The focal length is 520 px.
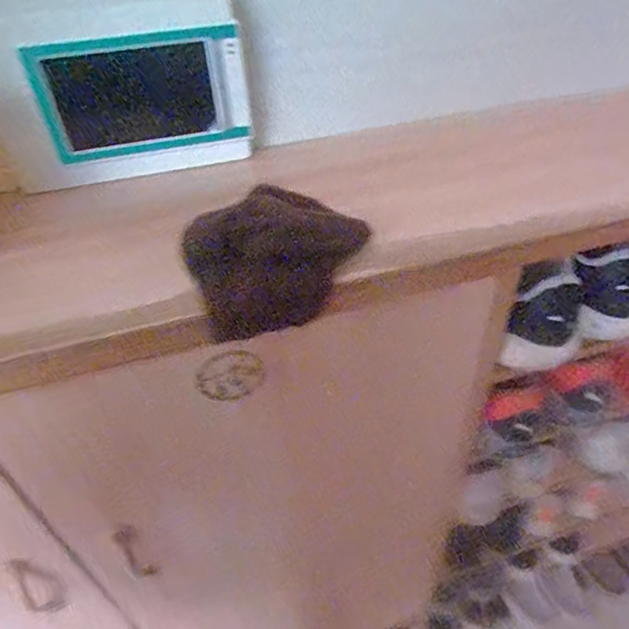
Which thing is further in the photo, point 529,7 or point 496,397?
point 529,7

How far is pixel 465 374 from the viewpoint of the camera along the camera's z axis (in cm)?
55.1

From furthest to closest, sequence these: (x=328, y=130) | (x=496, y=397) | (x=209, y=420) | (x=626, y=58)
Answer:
(x=626, y=58), (x=328, y=130), (x=496, y=397), (x=209, y=420)

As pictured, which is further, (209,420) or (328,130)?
(328,130)

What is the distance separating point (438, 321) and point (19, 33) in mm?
479

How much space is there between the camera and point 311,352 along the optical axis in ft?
1.50

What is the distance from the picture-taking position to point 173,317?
397mm

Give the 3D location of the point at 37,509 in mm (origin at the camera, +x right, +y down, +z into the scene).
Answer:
(-262, 185, 490)

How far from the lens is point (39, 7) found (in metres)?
0.44

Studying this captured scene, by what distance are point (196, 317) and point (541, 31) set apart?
0.64m

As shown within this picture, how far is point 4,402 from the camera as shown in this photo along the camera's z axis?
1.275ft

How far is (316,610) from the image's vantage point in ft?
2.75

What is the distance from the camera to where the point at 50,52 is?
0.48 m

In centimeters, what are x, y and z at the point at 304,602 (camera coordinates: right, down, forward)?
(-1.6, 45.4, 80.7)

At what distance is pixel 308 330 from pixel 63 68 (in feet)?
1.16

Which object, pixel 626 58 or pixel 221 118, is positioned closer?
pixel 221 118

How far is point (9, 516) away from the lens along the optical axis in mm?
485

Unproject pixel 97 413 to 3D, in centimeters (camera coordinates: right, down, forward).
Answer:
(-17.7, 8.1, 42.5)

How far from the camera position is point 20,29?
0.49 metres

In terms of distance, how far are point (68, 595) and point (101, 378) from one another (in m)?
0.34

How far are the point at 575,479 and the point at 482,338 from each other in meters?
0.44

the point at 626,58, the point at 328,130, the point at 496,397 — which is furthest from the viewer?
the point at 626,58

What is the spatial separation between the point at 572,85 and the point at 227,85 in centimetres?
54.0
